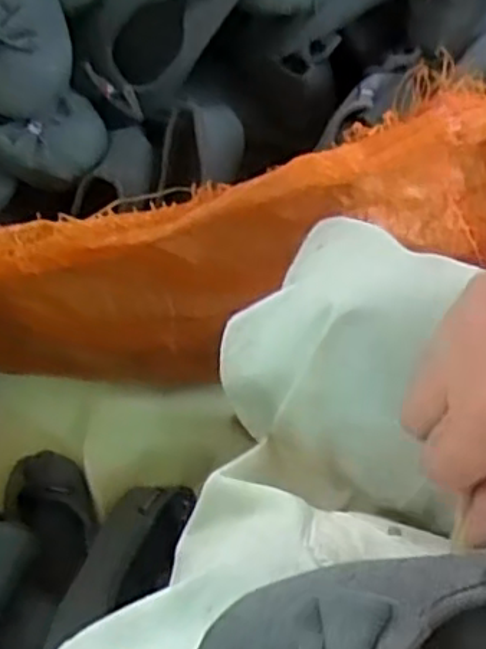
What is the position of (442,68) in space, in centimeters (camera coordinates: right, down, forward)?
(14.3, -18.3, 57.3)

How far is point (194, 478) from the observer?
0.825 metres

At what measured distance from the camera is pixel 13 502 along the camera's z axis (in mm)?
761

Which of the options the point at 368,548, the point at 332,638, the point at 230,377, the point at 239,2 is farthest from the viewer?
the point at 239,2

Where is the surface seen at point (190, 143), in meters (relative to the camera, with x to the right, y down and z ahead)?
(-0.048, -0.166, 0.746)

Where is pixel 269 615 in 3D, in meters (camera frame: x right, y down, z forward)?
(0.010, 0.113, 0.308)

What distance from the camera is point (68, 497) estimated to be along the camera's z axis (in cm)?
76.2

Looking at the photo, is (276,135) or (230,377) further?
(276,135)

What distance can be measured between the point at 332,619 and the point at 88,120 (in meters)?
0.586

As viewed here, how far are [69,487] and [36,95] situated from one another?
1.188 feet

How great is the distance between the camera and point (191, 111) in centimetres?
74.7

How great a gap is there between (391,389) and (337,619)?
0.454 ft

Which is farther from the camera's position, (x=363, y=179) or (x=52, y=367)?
(x=52, y=367)

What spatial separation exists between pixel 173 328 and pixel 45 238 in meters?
0.142

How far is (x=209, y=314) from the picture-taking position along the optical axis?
685 mm

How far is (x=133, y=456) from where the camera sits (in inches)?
32.59

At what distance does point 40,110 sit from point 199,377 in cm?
28.2

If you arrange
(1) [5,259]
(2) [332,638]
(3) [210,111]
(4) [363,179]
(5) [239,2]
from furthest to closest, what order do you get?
(3) [210,111] > (5) [239,2] > (1) [5,259] > (4) [363,179] > (2) [332,638]

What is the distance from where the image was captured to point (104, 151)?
764mm

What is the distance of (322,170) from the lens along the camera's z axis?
54.5cm

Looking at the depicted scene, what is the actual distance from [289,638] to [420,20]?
626 mm

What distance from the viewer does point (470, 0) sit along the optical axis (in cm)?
71.6
